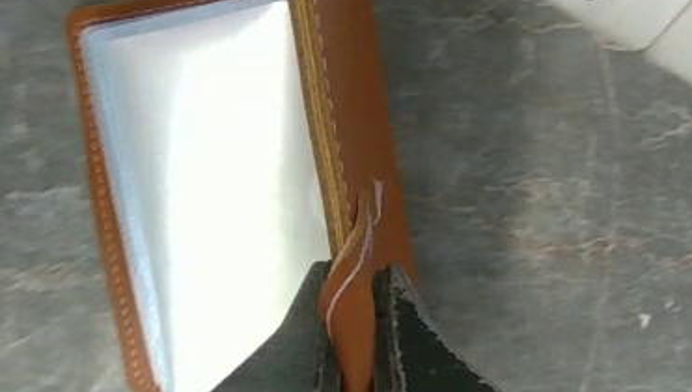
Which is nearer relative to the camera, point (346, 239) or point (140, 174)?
point (346, 239)

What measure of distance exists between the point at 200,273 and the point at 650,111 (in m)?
0.12

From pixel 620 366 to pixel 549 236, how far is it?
39 mm

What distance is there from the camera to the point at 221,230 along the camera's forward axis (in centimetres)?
18.9

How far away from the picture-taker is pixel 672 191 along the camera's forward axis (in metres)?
0.20

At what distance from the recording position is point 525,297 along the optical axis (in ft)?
0.68

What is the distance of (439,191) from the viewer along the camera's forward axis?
0.20 meters

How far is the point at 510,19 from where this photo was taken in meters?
0.20

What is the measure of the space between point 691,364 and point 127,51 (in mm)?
159

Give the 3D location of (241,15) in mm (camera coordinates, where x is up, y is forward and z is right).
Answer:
(40, 181, -23)

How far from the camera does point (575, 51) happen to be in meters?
0.20

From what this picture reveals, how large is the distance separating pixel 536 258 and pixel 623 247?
2.2 cm

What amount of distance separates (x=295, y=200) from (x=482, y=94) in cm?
5.6

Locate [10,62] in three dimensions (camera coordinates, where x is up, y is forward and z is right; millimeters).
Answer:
(35, 215, -89)

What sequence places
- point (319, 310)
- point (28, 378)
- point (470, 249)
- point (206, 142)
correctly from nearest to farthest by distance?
point (319, 310)
point (206, 142)
point (470, 249)
point (28, 378)

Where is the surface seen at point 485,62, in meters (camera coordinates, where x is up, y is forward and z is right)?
(0.033, 0.199, 0.035)

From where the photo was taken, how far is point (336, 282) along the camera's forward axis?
4.64 inches

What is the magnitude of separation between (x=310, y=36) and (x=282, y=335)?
1.62 inches

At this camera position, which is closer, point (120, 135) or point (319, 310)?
point (319, 310)

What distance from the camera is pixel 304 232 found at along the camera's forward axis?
0.18 meters

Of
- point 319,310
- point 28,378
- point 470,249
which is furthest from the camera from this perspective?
point 28,378

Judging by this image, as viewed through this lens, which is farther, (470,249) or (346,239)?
(470,249)

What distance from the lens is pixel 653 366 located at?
0.20 m
